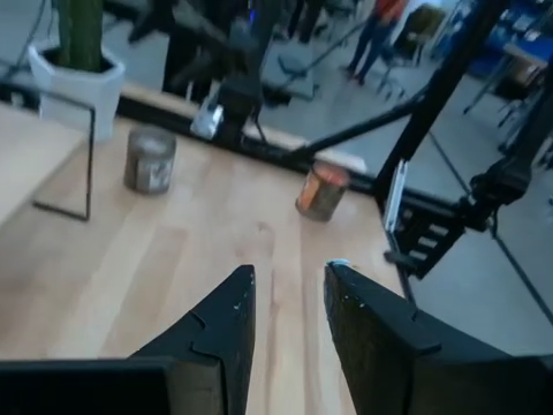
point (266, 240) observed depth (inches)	24.5
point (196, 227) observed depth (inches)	23.1
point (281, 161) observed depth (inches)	32.5
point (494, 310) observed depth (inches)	85.3
